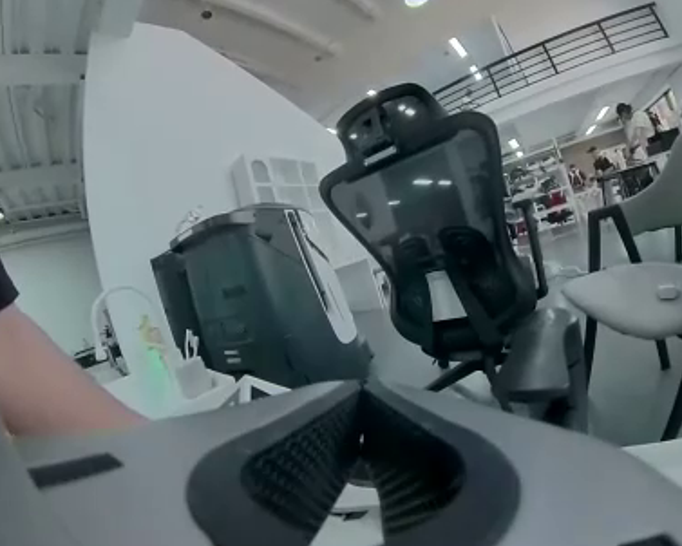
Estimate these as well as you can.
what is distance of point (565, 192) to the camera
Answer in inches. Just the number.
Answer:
146.5
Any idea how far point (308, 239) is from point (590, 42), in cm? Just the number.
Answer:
566.1
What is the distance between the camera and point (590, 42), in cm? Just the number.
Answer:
244.7
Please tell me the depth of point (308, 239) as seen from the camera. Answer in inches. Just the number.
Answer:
54.2
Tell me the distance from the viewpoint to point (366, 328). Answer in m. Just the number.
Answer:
2.529
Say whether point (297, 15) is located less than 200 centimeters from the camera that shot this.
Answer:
No.
